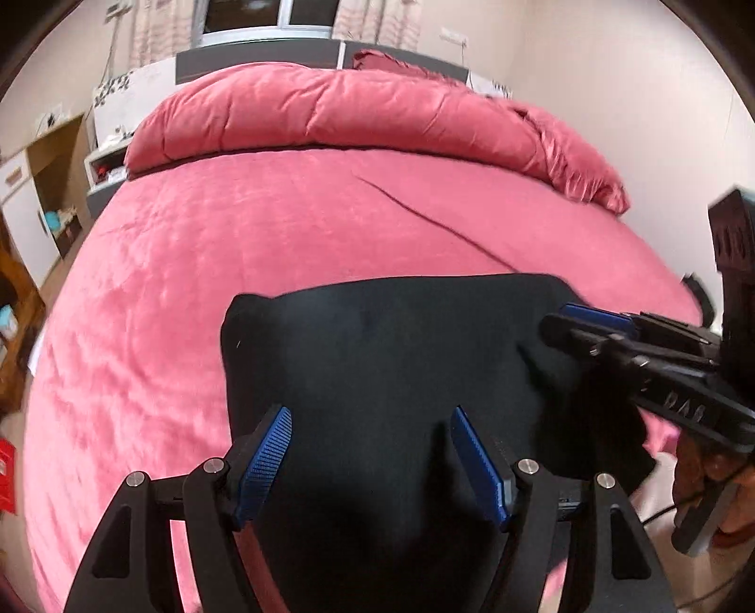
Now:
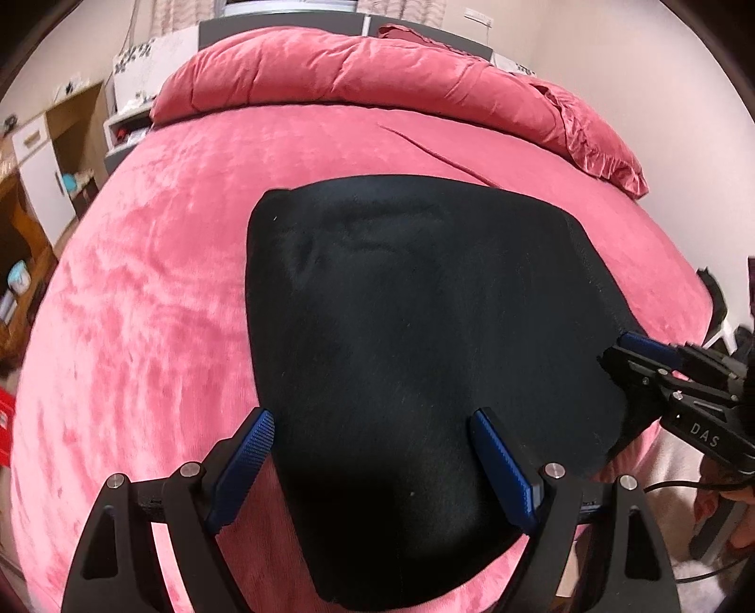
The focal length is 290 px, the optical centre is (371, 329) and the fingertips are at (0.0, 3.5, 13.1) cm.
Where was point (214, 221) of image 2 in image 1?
[189, 318]
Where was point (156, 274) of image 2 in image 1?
[138, 382]
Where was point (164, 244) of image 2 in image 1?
[142, 345]
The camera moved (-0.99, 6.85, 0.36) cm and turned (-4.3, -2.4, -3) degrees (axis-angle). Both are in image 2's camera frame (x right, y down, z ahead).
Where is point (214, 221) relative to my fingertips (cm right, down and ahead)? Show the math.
Match in image 1: (189, 318)
Lens distortion: too large to triangulate
Depth: about 24.1 cm
Right of the camera: about -15.3 cm
Down from the camera: about -10.5 cm
From the fingertips = (right, down, depth) - fingertips = (-15.3, -10.5, 24.1) - (0.0, 3.5, 13.1) = (-15.3, -14.0, 11.0) cm
Between the fingers? no
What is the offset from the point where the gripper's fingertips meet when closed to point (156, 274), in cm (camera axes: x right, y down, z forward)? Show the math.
Match in image 1: (138, 382)
Lens distortion: too large to triangulate
Depth: about 20.3 cm
Right of the camera: about -19.1 cm
Down from the camera: about -4.9 cm
From the fingertips = (right, down, depth) - fingertips = (-19.1, -4.9, 20.3) - (0.0, 3.5, 13.1) = (-19.1, -8.4, 7.2) cm
Between the fingers? no
